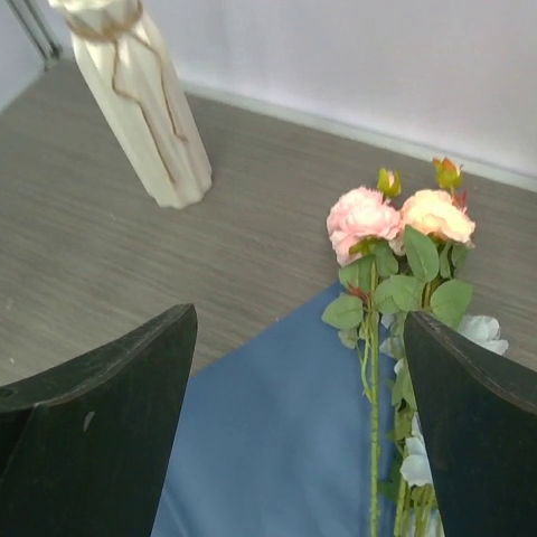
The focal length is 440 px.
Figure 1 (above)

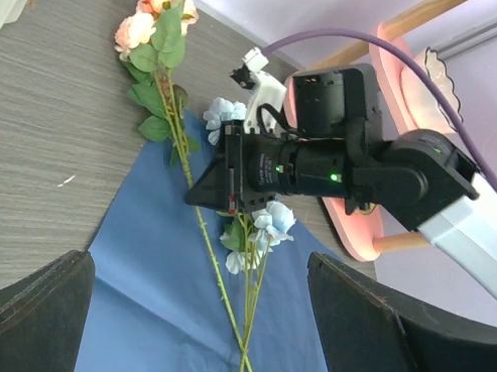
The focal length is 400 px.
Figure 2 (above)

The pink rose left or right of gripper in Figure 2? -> Left.
